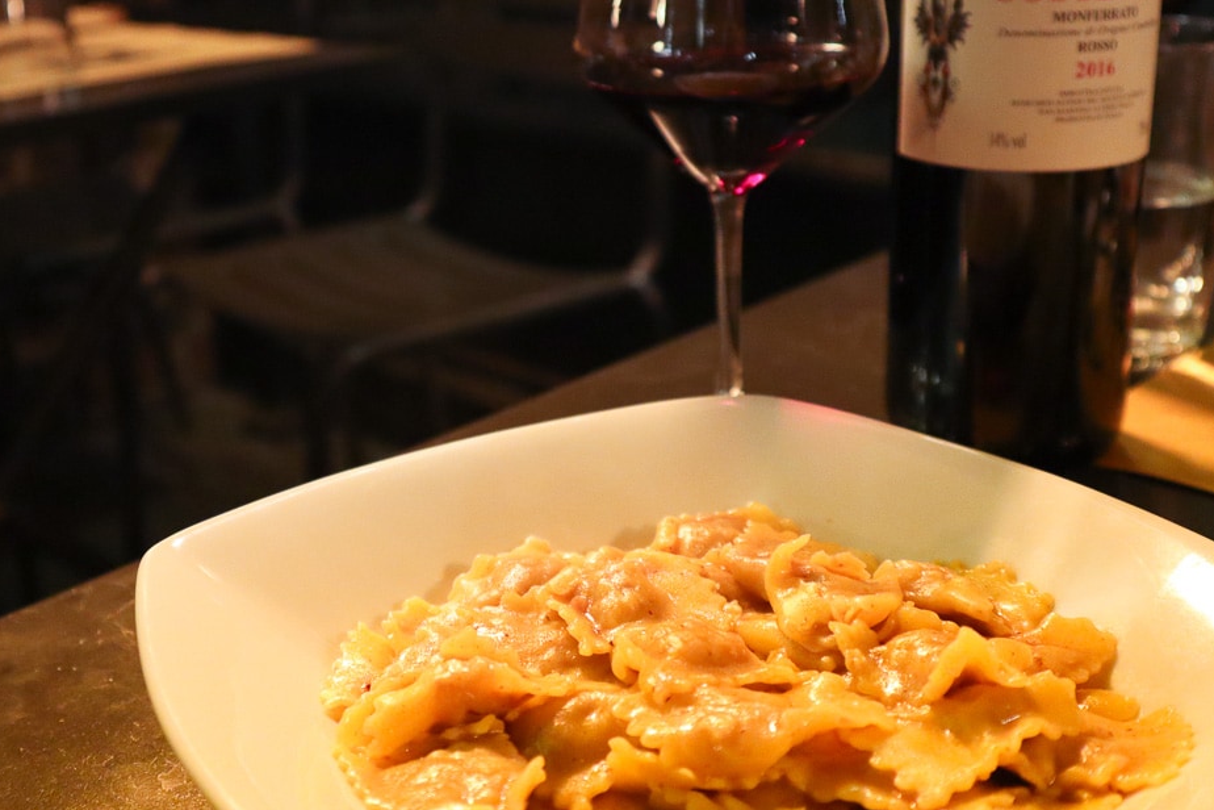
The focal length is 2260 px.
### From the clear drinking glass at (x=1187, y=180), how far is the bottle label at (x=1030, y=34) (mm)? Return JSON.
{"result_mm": 162}

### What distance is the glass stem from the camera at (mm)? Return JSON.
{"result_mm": 706}

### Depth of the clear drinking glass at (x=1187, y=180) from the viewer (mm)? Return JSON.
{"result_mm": 789}

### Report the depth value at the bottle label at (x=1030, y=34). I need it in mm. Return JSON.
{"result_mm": 655}

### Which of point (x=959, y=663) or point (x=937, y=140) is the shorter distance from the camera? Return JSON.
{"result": "point (x=959, y=663)"}

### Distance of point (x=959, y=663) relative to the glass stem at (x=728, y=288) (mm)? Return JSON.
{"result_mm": 186}

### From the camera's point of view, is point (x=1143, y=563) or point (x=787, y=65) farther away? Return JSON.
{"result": "point (x=787, y=65)"}

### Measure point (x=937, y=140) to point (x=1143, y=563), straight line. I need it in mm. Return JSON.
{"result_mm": 155}

